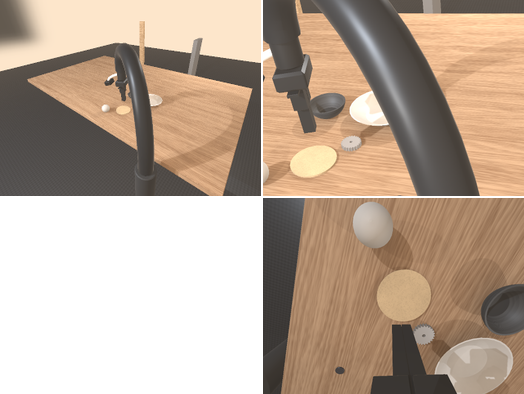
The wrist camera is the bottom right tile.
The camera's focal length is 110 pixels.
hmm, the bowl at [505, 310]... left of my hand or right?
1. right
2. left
1.
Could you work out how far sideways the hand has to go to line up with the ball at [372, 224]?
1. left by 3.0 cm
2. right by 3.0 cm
1.
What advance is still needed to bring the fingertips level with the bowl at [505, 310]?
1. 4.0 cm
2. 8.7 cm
2.
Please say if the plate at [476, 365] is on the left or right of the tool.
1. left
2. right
2.
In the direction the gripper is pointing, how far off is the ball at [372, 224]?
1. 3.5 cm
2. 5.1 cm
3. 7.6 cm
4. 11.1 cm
1.
